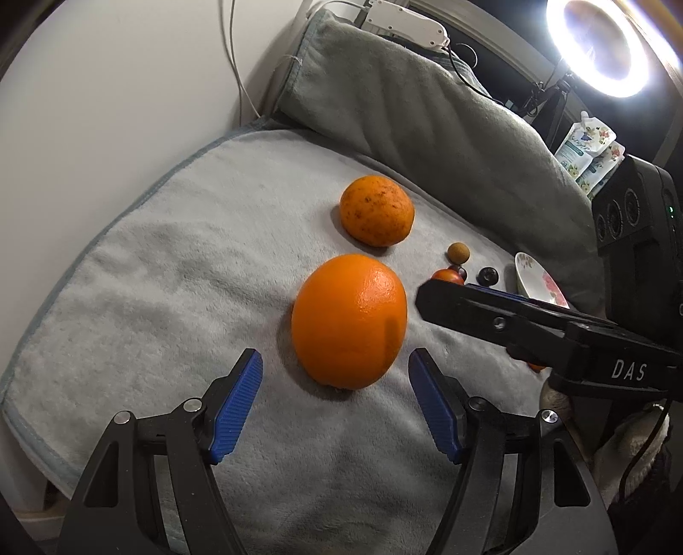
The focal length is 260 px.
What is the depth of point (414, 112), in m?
0.294
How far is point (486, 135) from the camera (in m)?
0.280
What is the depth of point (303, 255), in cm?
20.4
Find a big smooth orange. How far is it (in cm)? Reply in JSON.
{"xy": [349, 315], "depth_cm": 12.0}
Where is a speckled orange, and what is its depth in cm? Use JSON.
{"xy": [375, 211], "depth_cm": 21.7}
